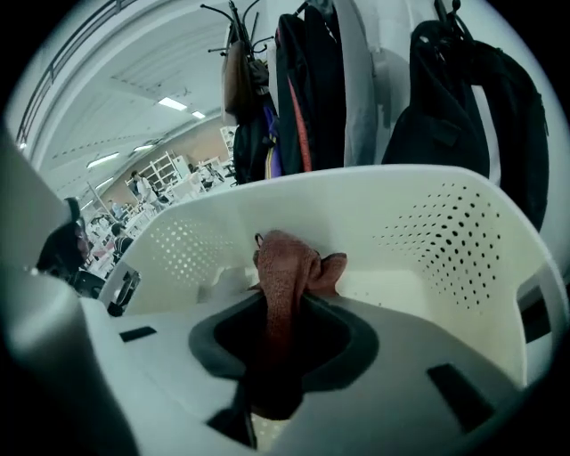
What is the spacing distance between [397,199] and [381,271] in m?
0.104

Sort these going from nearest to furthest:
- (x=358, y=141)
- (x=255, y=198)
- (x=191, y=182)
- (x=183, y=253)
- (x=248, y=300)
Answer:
1. (x=248, y=300)
2. (x=255, y=198)
3. (x=183, y=253)
4. (x=358, y=141)
5. (x=191, y=182)

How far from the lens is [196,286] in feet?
0.613

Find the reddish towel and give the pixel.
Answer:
[283, 266]

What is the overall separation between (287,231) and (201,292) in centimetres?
18.5

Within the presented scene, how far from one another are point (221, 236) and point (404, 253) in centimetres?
21.8

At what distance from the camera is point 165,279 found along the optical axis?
0.144 meters

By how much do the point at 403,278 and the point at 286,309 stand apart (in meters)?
0.149

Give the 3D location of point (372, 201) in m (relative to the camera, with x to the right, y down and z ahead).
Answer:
(0.069, -0.019, 0.092)

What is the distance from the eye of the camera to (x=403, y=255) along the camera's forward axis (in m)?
0.117

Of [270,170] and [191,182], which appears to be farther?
[191,182]

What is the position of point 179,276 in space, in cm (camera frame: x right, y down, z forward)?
(-15.6, 7.6, 16.5)

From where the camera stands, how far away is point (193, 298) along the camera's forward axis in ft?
0.583

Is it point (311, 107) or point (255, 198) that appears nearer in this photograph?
point (255, 198)

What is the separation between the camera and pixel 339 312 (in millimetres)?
70

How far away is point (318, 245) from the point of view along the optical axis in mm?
139

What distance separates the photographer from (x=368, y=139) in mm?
244

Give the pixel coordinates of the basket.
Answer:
[428,232]

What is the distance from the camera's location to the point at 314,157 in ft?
1.348
